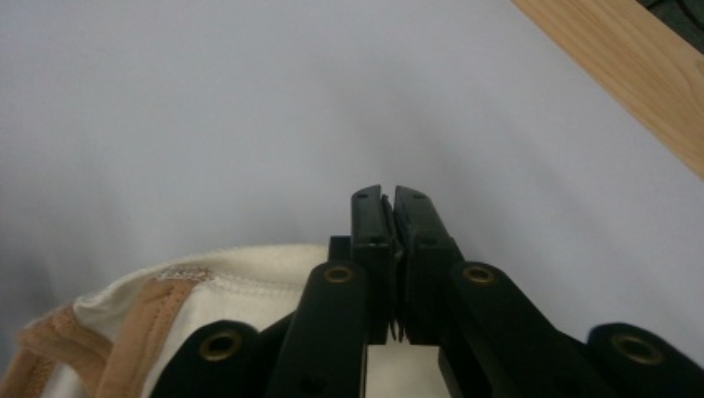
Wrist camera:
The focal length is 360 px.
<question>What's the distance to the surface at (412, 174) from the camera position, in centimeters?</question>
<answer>It's 18.6 centimeters away.</answer>
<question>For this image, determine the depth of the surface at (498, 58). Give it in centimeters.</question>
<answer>About 21.4 centimeters.</answer>
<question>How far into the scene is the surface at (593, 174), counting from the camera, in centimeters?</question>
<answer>Somewhere near 18.5 centimeters.</answer>
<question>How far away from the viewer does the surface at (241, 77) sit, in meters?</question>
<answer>It's about 0.209 meters away.</answer>
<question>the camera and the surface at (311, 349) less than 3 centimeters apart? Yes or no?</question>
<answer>No.</answer>
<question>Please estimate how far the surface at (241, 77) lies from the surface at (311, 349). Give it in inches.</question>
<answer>I get 7.4 inches.</answer>
